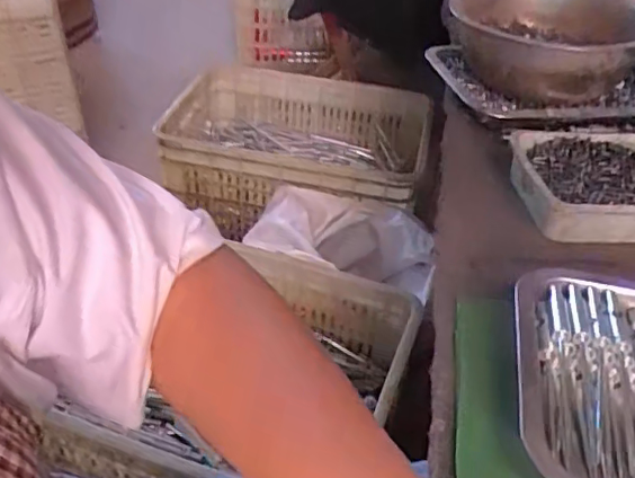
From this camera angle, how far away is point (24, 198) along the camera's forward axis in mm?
258

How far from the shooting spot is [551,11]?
789mm

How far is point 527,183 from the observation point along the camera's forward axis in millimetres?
561

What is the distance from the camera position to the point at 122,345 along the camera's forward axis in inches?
12.06

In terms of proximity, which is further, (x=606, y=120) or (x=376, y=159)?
(x=376, y=159)

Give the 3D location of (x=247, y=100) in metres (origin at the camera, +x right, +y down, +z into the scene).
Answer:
(-0.159, -0.312, 1.425)

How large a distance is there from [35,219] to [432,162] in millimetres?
1226

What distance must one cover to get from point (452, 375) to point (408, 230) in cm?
63.9

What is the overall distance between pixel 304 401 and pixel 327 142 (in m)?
1.194

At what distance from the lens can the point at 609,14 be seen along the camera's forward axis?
0.754 m

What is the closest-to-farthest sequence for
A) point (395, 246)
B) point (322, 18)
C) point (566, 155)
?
point (566, 155), point (395, 246), point (322, 18)

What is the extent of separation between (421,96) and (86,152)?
3.789 ft

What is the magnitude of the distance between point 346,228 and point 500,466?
31.40 inches

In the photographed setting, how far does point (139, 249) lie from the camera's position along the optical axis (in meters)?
0.302

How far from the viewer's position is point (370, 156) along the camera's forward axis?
1449 mm

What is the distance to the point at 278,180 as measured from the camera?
46.58 inches

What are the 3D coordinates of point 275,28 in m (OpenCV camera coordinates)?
(-0.124, -0.617, 1.852)

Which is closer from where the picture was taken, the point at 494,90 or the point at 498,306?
the point at 498,306

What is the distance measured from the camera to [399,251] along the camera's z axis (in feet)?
3.551

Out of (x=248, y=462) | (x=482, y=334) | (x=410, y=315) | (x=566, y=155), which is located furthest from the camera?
(x=410, y=315)

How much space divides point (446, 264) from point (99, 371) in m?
0.297

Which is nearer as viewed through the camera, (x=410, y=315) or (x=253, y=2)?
(x=410, y=315)

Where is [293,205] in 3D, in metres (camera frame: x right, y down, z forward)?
(-0.041, -0.057, 1.075)
